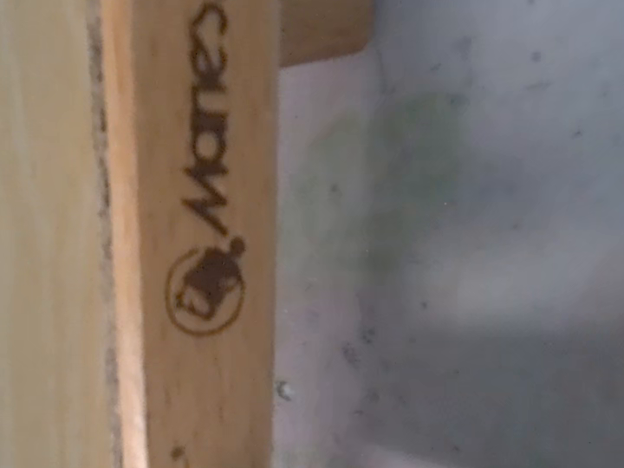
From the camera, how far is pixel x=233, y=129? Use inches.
Relative to the camera, pixel x=233, y=129 sits at a depth of 2.7 in.
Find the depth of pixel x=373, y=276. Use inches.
Pixel x=373, y=276 sits 4.7 in from the camera.
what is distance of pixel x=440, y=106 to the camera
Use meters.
In camera coordinates, pixel x=440, y=106 has a depth of 0.109 m.
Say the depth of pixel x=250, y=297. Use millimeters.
Relative to the camera, pixel x=250, y=297 sits at a depth of 73 mm.
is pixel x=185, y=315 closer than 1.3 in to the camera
No.
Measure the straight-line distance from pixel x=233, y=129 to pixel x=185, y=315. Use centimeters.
A straight line from pixel x=233, y=129 to pixel x=185, y=315 would be 2.1 cm long.
